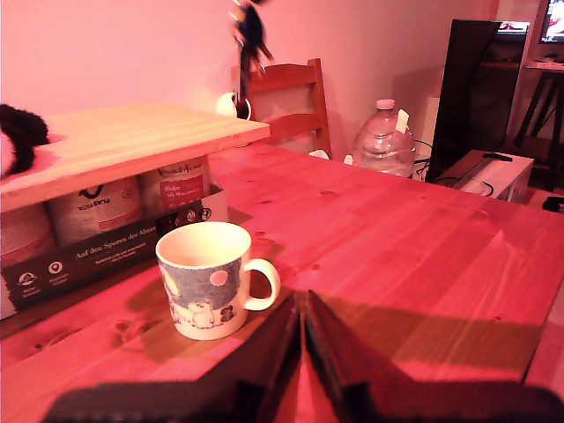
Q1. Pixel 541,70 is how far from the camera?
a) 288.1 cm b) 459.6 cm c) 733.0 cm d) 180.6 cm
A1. a

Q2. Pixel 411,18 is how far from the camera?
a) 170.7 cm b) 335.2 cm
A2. a

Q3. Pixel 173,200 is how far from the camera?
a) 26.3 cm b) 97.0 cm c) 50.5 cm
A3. c

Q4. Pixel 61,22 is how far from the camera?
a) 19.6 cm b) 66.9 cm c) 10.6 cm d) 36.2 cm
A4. b

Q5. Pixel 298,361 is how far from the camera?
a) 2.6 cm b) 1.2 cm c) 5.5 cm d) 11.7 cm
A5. d

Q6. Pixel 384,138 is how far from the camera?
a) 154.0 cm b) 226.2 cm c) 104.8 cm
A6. c

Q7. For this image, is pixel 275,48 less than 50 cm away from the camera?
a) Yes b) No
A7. b

